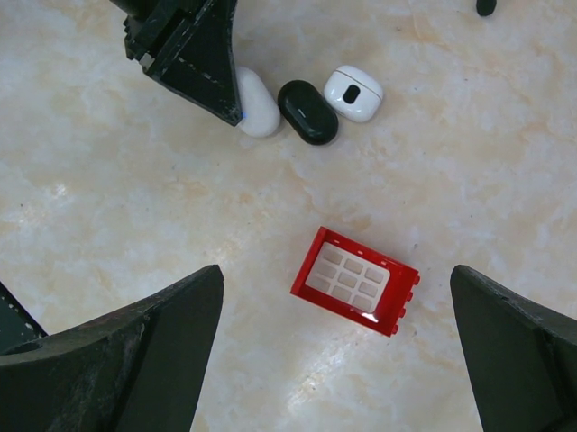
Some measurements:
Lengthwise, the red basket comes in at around 9.9 cm.
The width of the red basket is 6.6 cm.
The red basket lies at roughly 34.0 cm from the camera.
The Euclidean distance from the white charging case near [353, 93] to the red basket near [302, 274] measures 17.3 cm.
